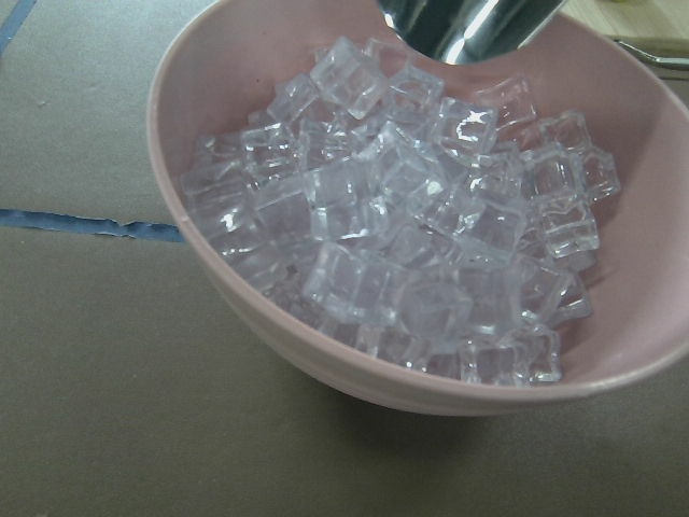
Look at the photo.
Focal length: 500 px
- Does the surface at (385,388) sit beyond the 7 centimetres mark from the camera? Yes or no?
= yes
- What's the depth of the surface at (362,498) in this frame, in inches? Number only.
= 7.5
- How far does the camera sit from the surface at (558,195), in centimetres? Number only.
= 21.1
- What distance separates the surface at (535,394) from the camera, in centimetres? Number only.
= 12.2
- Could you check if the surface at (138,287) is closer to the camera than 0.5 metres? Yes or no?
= yes
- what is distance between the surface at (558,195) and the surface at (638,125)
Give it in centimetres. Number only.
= 4.7
